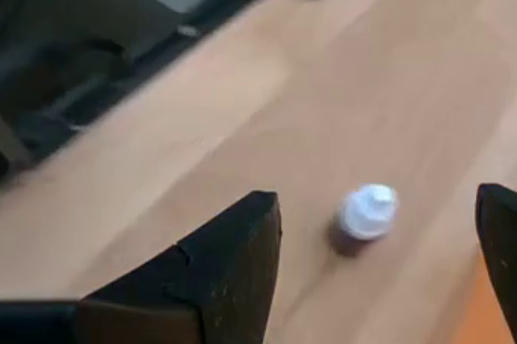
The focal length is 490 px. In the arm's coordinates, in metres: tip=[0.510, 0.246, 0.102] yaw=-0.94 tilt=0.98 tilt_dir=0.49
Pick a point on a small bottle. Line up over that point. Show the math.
Small bottle: at (366, 215)
Going straight down, the gripper lands at: (312, 302)
Offset right in the picture ≈ 0.011 m
Offset up in the picture ≈ 0.020 m
Picture right, in the arm's axes = (cos(yaw), sin(yaw)) = (cos(-0.94), sin(-0.94)) = (0.590, -0.808)
Picture up, in the arm's axes = (-sin(yaw), cos(yaw)) = (0.808, 0.590)
Move = offset right × picture right + offset up × picture up = 0.011 × (0.590, -0.808) + 0.020 × (0.808, 0.590) = (0.023, 0.003) m
New position = tip + move = (0.510, 0.246) + (0.023, 0.003) = (0.533, 0.249) m
Distance to move = √(0.023² + 0.003²) = 0.023 m
Lined up before the move (within 0.02 m)? 0.023 ≥ 0.02, so no
